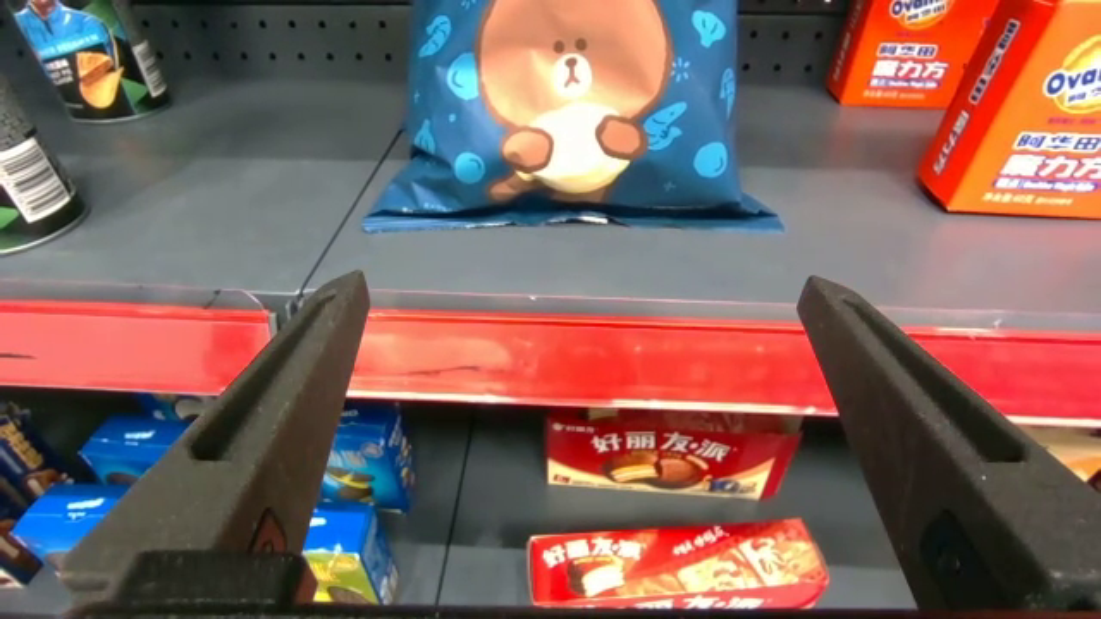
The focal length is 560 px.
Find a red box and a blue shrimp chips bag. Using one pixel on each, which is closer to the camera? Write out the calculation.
Red box: pixel (725, 566), depth ~ 47.0 cm
Blue shrimp chips bag: pixel (572, 119), depth ~ 26.0 cm
Compare the depths: 26.0 < 47.0
Answer: blue shrimp chips bag
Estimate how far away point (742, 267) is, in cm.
26.8
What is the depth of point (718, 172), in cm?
28.9
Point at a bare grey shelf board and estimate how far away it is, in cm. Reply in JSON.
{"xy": [513, 508], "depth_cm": 61.5}
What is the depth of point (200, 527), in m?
0.07
